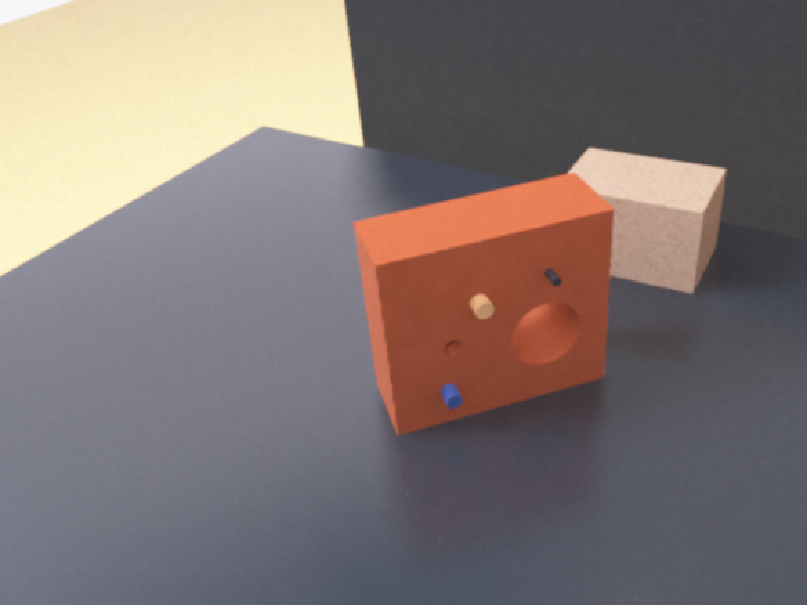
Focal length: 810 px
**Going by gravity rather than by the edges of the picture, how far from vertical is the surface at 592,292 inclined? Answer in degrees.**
0°

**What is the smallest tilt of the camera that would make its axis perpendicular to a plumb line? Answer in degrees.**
36°

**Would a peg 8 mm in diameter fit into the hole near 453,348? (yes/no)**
yes

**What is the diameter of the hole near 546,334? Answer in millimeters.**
52 mm

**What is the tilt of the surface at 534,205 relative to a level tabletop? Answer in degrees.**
0°

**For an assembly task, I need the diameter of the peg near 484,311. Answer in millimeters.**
12 mm

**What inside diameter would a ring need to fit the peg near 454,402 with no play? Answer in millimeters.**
11 mm

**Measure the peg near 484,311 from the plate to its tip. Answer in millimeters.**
11 mm

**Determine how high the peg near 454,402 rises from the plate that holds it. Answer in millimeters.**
13 mm

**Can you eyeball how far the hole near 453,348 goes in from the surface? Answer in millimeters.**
11 mm

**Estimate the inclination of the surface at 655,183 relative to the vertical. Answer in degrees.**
90°

